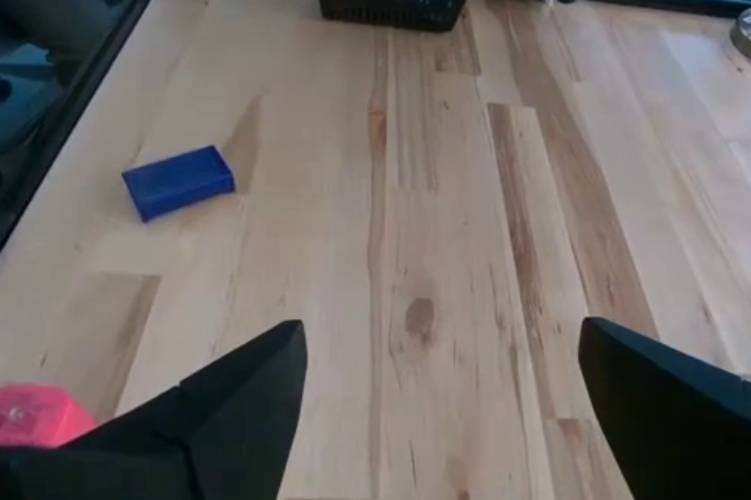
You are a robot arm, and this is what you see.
The estimated length of the blue block at <172, 183> is 60 mm.
The actual distance between the pink block at <30, 415> and the blue block at <172, 183> is close to 161 mm.
The blue block at <172, 183> lies at roughly 323 mm from the camera.
The pink block at <30, 415> lies at roughly 207 mm from the camera.
